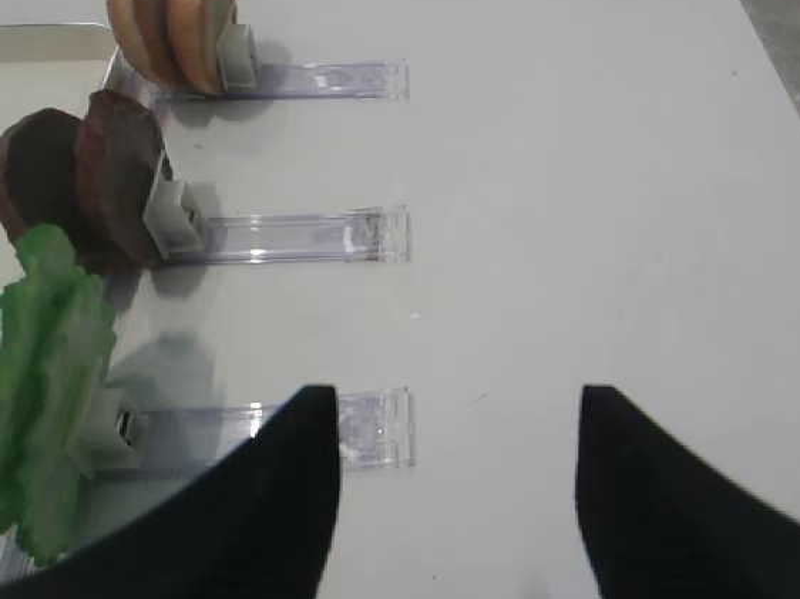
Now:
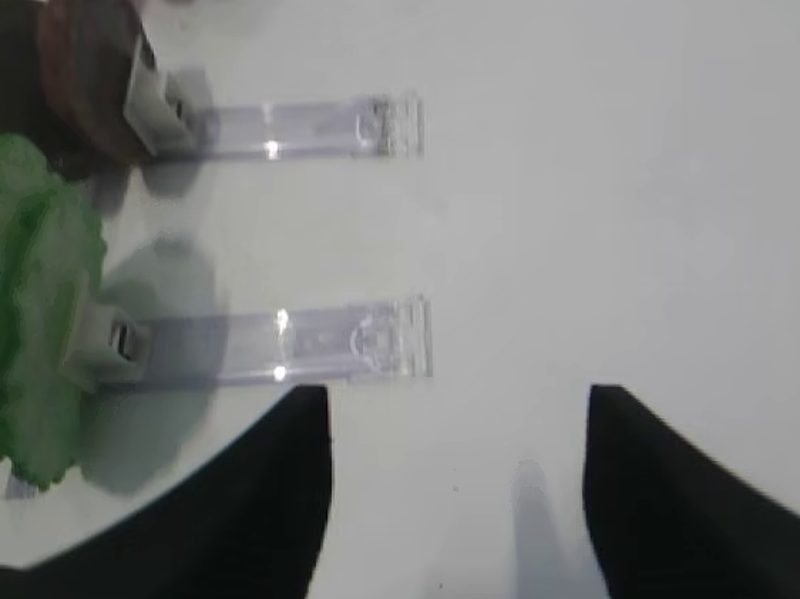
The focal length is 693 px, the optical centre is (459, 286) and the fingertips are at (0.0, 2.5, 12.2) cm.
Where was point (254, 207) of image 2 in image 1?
[253, 306]
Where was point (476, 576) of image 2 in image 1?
out of view
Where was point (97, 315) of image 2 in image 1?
[106, 397]
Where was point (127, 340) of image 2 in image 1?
[129, 426]
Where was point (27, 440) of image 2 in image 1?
[35, 505]
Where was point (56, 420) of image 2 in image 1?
[59, 495]
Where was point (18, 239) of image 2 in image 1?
[49, 315]
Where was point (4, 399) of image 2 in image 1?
[24, 459]
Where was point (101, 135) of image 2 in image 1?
[122, 235]
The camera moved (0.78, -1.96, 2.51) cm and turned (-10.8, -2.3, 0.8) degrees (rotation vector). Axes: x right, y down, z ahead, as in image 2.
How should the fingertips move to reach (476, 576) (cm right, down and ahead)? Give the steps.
Match in image 1: out of view, so can't triangulate
Depth by eye ≈ 27.7 cm
Right of the camera = (x - centre x) · depth / focal length = (476 - 459) · 27.7 / 693 = 0.7 cm
Down from the camera = (y - centre y) · depth / focal length = (576 - 286) · 27.7 / 693 = 11.6 cm
Offset = (right, down, depth) - fingertips = (0.7, 11.6, 27.7) - (0.0, 2.5, 12.2) = (0.7, 9.1, 15.5) cm
Would the fingertips close on that exact spot? no
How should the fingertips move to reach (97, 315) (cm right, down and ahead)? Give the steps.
Match in image 1: (106, 397)
Lens distortion: small
Corrected for the turn = (106, 397) rotated by (10.8, 2.3, -0.8) degrees = (145, 269)
Disparity in x = 145 - 97 = 48 px
Pixels from centre = 145 - 459 = -314 px
Depth = (focal length · move right - pixels from centre · move ahead) / disparity = (693 · 0.78 - (-314) · 2.51) / 48 = (540.54 - (-788.14)) / 48 = 1328.68 / 48 = 27.7 cm
Right of the camera ≈ -14.3 cm
Down from the camera ≈ 1.1 cm
Offset = (right, down, depth) - fingertips = (-14.3, 1.1, 27.7) - (0.0, 2.5, 12.2) = (-14.3, -1.4, 15.5) cm
Would the fingertips close on that exact spot? no
